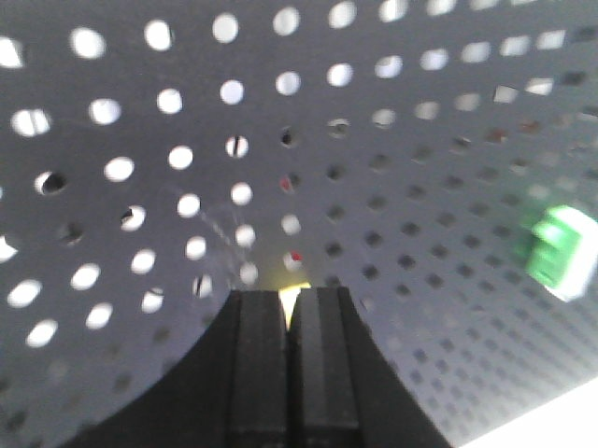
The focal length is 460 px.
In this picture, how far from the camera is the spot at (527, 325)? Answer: About 24.5 centimetres.
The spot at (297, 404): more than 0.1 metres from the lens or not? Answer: No
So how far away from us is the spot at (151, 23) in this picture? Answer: I'd estimate 11.2 centimetres.
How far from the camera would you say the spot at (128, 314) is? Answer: 14.7 centimetres.
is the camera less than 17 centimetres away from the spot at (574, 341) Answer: No
